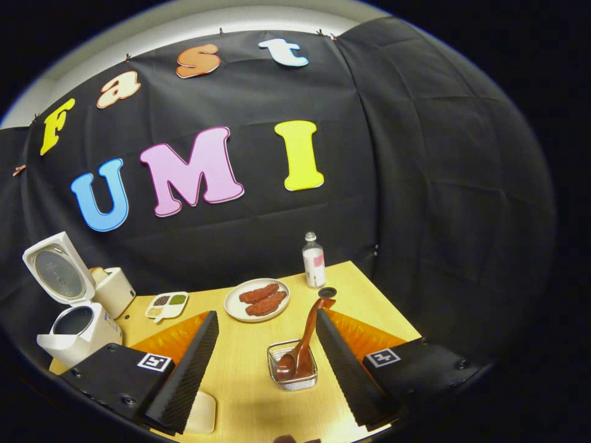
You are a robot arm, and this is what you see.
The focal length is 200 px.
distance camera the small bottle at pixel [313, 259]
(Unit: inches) 20.9 inches.
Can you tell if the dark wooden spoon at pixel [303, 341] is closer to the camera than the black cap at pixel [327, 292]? Yes.
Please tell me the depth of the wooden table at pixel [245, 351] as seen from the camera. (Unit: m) 0.350 meters.
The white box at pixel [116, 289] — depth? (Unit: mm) 473 millimeters.
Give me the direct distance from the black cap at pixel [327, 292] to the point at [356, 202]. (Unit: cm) 46.0 centimeters.
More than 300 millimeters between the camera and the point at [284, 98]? Yes.
